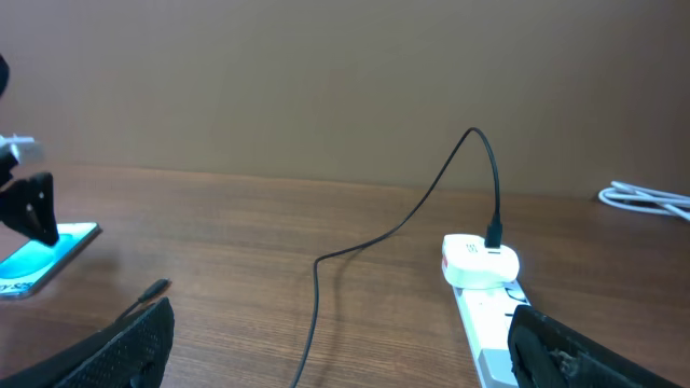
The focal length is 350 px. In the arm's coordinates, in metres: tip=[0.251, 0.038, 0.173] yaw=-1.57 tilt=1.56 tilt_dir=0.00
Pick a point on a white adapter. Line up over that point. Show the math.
White adapter: at (480, 267)
Where the gripper would land: below the picture
Gap right in the picture ≈ 0.131 m
Gap up in the picture ≈ 0.198 m
Picture right, in the arm's axes = (cos(yaw), sin(yaw)) = (cos(-1.57), sin(-1.57)) = (0.001, -1.000)
Picture up, in the arm's axes = (-sin(yaw), cos(yaw)) = (1.000, 0.001)
Move = gap right · picture right + gap up · picture up = 0.131 · (0.001, -1.000) + 0.198 · (1.000, 0.001) = (0.198, -0.131) m
New position = tip + move = (0.251, 0.038) + (0.198, -0.131) = (0.449, -0.093) m
Length of the move = √(0.198² + (-0.131)²) = 0.237 m
Lined up already (within 0.02 m)? 0.237 ≥ 0.02, so no
